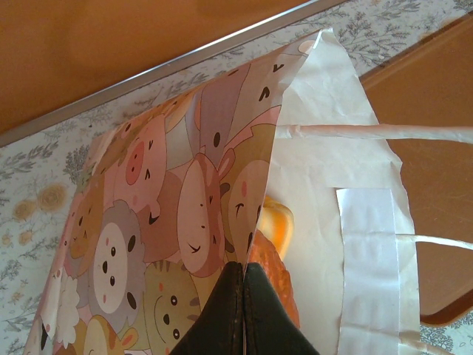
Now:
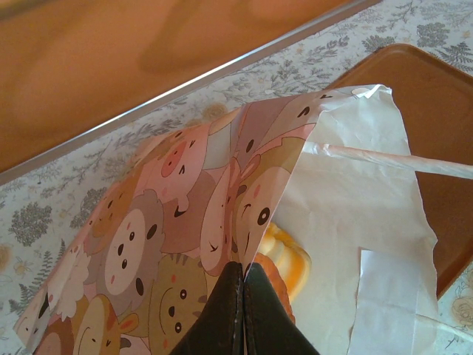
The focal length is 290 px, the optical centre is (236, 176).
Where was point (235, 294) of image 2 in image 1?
on the gripper
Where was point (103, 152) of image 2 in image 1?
[154, 100]
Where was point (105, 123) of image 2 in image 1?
[155, 68]
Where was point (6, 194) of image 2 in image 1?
[59, 135]
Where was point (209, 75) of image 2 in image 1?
[269, 22]
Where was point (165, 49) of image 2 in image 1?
out of view
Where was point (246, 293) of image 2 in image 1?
on the gripper
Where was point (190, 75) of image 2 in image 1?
[247, 21]
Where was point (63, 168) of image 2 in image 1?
[113, 113]
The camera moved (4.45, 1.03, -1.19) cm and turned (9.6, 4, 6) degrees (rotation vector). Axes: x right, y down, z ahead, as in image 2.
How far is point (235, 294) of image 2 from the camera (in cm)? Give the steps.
Same point in image 1: it moves with the camera, so can't triangulate
Depth by eye ≈ 7.0 cm
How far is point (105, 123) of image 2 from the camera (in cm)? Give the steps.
Same point in image 1: (155, 68)
Lens distortion: small
Corrected for the turn = (155, 68) rotated by (-9.6, -4, -6) degrees = (129, 128)
Parallax in x = 129 − 105 = 24 px
Pixels from centre = 129 − 236 = -107 px
Depth = (focal length × move right − pixels from centre × move ahead) ÷ parallax = (290 × 4.45 − (-107) × (-1.19)) ÷ 24 = (1290.5 − 127.33) ÷ 24 = 1163.17 ÷ 24 = 48.5 cm
